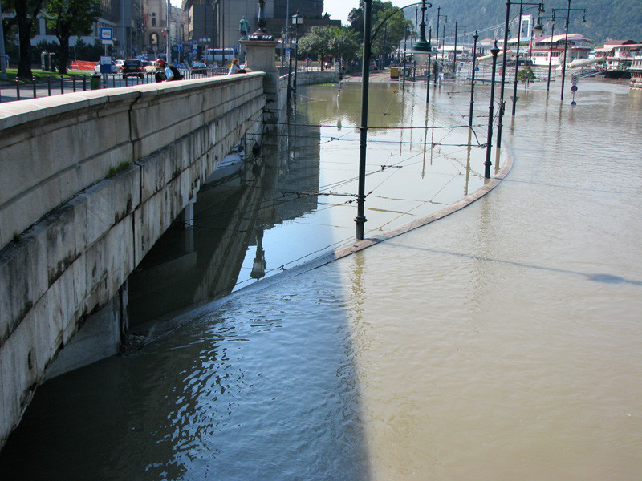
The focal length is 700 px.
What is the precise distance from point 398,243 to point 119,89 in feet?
21.6

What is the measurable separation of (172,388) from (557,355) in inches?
175

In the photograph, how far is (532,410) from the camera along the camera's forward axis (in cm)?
699

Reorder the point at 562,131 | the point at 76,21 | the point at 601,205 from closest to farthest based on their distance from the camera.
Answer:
the point at 601,205
the point at 562,131
the point at 76,21

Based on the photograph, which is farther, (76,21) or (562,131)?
(76,21)

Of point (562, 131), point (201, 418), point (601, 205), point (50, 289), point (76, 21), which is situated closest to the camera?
point (50, 289)

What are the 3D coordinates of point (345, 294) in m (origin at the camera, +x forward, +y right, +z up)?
(10.41, 0.36, -0.81)

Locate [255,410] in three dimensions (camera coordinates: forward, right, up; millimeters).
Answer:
(7012, -655, -1707)

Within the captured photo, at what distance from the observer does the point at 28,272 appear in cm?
509

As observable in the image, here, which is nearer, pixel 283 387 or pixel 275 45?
pixel 283 387

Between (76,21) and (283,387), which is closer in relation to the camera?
(283,387)

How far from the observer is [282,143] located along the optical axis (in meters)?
32.8

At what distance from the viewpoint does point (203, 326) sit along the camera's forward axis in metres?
9.39

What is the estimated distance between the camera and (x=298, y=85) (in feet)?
255

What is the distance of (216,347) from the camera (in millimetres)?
8617

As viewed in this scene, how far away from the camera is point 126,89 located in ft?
28.1

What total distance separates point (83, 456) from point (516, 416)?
4.09 metres

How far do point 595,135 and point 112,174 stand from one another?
2890cm

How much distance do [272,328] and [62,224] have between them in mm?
3867

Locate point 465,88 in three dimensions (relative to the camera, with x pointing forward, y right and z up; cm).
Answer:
(7788, 1602, 1691)

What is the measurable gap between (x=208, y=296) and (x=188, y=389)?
4301mm

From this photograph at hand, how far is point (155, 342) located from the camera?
29.0 feet

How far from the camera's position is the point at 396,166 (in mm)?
22281
